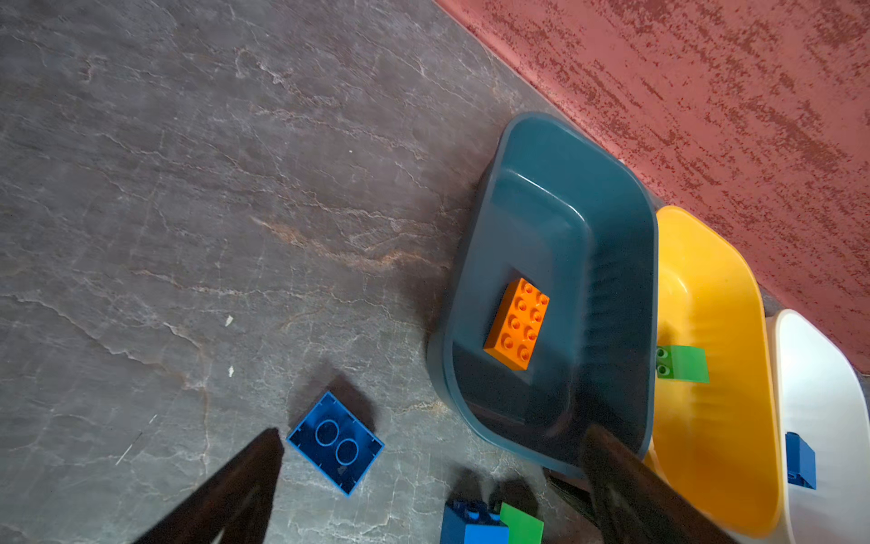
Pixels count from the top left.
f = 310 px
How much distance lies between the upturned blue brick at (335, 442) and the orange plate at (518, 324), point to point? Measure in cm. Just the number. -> 15.1
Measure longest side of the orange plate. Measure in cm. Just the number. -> 6.5
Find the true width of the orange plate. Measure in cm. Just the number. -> 3.6
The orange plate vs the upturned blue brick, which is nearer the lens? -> upturned blue brick
